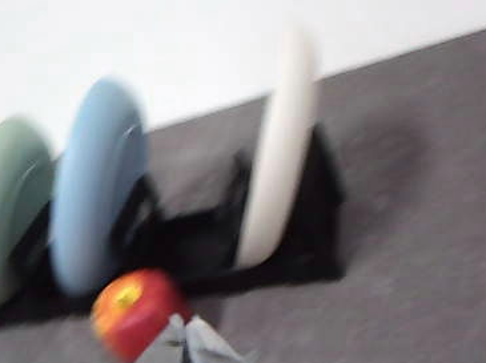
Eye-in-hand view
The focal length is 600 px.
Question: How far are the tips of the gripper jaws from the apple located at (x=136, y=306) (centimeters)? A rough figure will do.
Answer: 30cm.

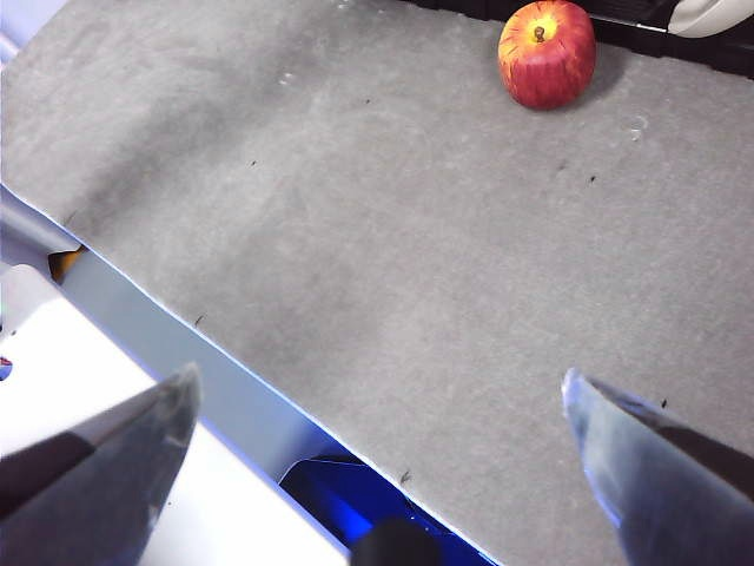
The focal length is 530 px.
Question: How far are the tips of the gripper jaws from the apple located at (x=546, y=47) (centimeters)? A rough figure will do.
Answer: 32cm.

